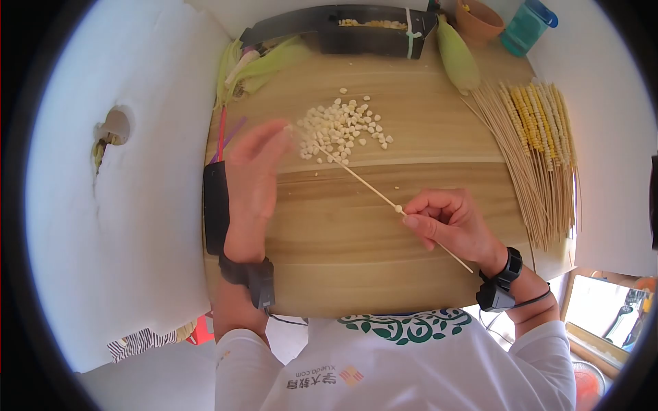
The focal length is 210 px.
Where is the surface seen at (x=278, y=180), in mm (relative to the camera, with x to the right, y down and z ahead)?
(-105, -35, 316)

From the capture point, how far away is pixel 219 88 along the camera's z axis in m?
0.33

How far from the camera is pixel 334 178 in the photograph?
30.7cm

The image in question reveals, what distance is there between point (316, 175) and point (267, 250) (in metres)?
0.14

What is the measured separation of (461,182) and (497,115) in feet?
0.52

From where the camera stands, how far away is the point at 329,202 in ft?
1.00

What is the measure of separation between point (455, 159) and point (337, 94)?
0.22 meters

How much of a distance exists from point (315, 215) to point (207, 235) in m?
0.20

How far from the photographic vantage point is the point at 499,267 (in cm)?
20.6

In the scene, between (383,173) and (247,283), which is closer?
(247,283)

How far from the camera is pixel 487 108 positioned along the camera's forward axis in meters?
0.28

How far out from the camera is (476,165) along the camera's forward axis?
11.23 inches

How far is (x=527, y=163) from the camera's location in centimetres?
26.5

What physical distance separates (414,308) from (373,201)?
0.575ft

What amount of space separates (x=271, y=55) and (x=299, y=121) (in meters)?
0.17

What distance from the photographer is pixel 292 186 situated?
0.31 metres

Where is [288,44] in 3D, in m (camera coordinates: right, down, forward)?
(-0.112, -0.311, 0.313)

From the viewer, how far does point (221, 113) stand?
0.34 m

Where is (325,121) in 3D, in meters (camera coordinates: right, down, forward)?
(-0.031, -0.125, 0.304)
